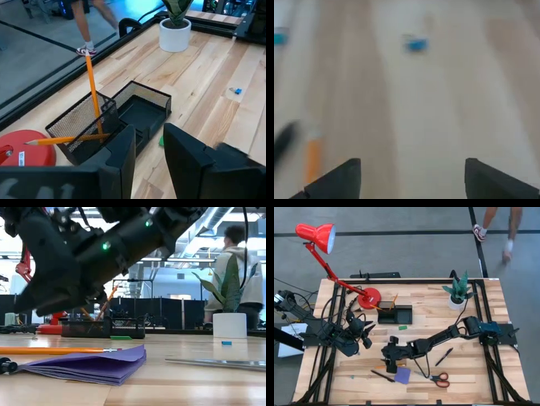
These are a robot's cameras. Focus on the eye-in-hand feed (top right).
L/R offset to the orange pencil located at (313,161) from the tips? Estimate: 2.3 inches left.
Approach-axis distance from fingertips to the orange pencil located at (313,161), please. 2.0 inches.
